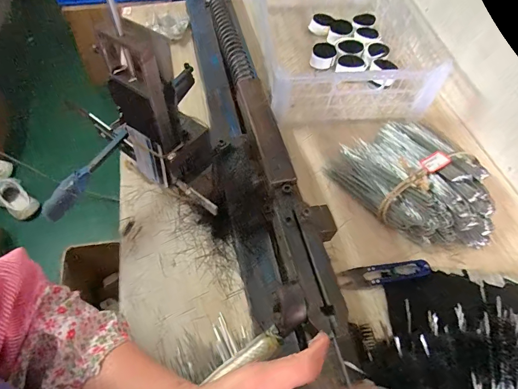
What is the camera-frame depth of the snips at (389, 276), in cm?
43.2
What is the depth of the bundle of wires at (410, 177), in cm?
49.6
